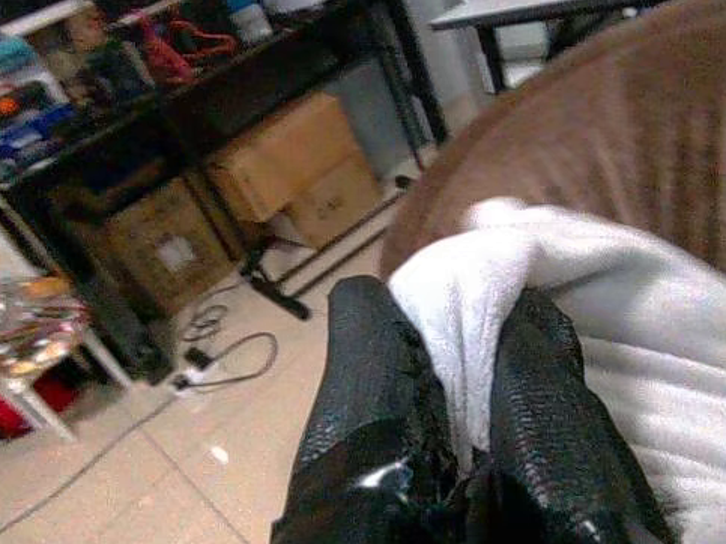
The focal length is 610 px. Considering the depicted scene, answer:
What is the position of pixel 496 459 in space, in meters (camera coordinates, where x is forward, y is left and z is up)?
(0.062, -0.014, -0.019)

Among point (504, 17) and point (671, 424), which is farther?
point (504, 17)

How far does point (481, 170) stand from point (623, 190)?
0.153m

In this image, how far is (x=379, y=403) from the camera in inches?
2.50

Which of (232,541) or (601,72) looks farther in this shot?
(232,541)

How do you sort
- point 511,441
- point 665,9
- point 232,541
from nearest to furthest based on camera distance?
point 511,441, point 665,9, point 232,541

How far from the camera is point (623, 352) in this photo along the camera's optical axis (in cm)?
10.4

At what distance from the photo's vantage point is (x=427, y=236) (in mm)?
682

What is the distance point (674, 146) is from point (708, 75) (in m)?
0.074

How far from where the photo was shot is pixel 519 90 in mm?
699

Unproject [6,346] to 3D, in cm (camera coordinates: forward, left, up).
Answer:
(158.6, 89.3, -18.6)

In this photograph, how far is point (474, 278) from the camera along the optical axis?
7.9 centimetres

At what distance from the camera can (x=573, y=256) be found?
102 millimetres

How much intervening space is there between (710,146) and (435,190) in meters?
0.287

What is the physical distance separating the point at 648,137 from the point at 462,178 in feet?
0.657

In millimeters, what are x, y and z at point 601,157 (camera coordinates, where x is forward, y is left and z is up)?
(642, -259, 124)

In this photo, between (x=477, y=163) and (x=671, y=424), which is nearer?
(x=671, y=424)

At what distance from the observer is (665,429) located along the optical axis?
0.324ft

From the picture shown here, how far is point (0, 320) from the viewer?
1.559 m

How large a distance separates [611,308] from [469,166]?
1.958ft

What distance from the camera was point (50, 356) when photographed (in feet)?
5.267

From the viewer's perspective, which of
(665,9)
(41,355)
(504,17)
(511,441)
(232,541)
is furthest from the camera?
(41,355)

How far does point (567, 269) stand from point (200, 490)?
1425mm
